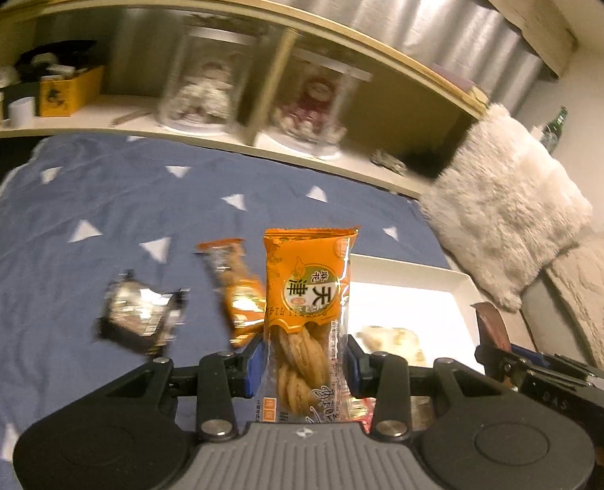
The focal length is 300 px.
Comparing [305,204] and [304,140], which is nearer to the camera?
[305,204]

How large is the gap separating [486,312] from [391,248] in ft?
1.05

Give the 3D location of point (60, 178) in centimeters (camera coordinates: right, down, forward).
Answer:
(-36.2, -11.2, 32.7)

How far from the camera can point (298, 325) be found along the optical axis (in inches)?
4.86

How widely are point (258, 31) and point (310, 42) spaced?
0.340ft

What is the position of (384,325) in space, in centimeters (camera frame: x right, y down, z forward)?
(11.6, 11.0, 39.1)

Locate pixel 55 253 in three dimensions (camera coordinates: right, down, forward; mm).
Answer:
(-287, 2, 257)

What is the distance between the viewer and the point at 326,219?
1.646 feet

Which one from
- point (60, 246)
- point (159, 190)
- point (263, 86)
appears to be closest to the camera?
point (60, 246)

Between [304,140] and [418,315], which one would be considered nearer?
[418,315]

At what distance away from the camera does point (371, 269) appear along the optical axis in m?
0.42

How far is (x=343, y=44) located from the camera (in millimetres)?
440

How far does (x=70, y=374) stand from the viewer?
0.626ft

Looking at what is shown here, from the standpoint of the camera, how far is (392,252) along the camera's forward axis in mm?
506

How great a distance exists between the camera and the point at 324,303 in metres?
0.12

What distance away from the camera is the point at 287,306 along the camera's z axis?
126 millimetres

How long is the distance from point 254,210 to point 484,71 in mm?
951

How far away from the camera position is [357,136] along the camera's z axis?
2.755ft

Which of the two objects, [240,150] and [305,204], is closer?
[305,204]

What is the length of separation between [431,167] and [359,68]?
0.50m

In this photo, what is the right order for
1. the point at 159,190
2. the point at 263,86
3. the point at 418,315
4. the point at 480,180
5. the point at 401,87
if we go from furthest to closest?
the point at 401,87 → the point at 480,180 → the point at 263,86 → the point at 418,315 → the point at 159,190

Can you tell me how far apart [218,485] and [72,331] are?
28.2cm

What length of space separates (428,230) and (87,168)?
66.4 centimetres
